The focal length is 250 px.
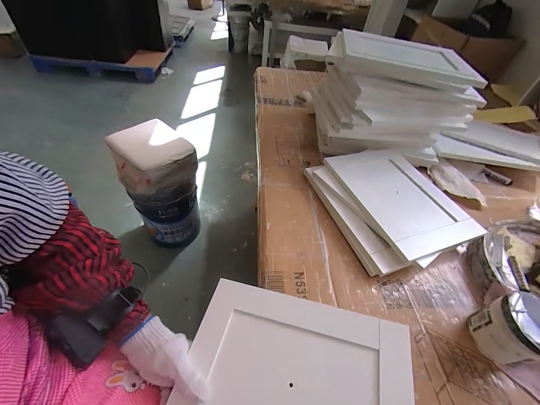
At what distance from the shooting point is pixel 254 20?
2.050 meters

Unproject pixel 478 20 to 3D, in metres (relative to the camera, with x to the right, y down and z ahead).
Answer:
(0.900, -0.787, 1.081)

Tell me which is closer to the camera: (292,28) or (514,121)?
(514,121)

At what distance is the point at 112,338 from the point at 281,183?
0.415m

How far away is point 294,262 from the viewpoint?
0.450 meters

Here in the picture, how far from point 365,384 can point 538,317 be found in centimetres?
25.8

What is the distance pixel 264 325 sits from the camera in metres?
0.369

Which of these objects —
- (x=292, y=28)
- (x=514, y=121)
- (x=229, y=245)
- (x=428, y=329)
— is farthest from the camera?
(x=292, y=28)

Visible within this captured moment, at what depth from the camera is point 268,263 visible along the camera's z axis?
44.2cm

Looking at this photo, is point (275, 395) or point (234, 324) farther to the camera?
point (234, 324)

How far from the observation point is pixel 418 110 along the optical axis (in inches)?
20.66

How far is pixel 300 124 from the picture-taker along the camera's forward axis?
0.745 meters

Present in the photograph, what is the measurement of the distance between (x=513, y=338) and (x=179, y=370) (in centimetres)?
44.6

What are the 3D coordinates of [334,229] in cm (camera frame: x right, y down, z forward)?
(13.3, 5.5, 51.2)

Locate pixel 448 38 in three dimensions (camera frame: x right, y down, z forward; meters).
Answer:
(0.704, -0.645, 0.984)

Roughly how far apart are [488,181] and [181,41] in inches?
103.45

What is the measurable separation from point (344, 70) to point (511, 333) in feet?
1.723

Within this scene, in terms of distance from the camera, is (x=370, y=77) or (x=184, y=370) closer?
(x=184, y=370)

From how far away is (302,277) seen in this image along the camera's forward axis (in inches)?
17.05

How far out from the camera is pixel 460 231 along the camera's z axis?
18.78 inches

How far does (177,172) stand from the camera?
0.935m

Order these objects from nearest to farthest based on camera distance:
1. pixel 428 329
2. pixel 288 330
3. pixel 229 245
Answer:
1. pixel 288 330
2. pixel 428 329
3. pixel 229 245

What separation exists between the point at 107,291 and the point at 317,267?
1.046 feet
